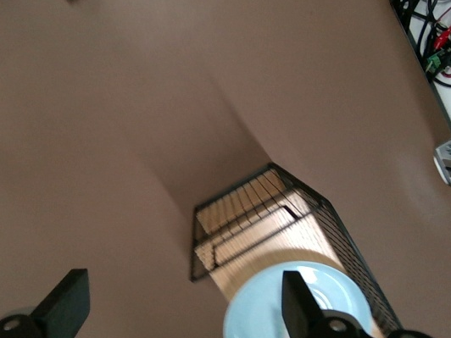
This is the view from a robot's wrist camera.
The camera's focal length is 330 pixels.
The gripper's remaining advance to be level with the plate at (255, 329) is 10 in.
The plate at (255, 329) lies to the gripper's right.
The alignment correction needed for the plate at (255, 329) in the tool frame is 3 in right and 7 in down.
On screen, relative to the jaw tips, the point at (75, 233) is higher.
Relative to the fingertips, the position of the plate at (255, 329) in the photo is lower.
